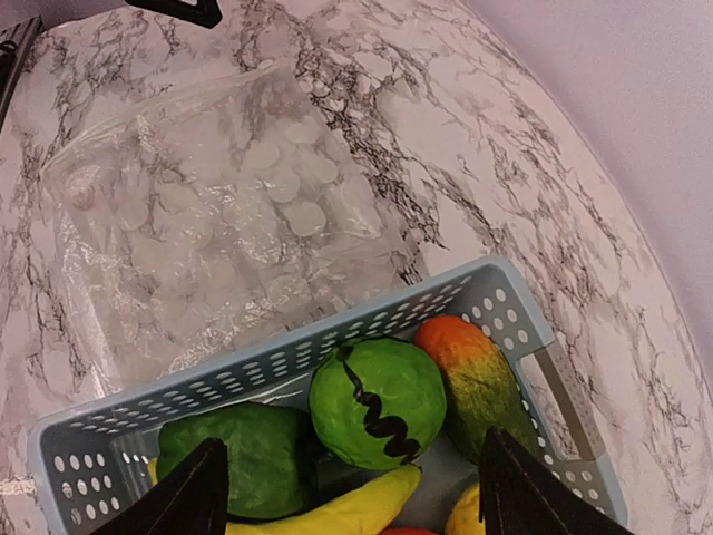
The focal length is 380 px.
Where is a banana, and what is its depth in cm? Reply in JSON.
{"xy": [364, 509], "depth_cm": 16.9}
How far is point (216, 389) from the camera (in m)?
0.20
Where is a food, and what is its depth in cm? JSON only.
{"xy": [377, 392], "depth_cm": 18.0}
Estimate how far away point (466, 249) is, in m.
0.32
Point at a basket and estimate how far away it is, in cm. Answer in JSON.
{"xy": [93, 448], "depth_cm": 18.2}
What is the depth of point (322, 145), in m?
0.34
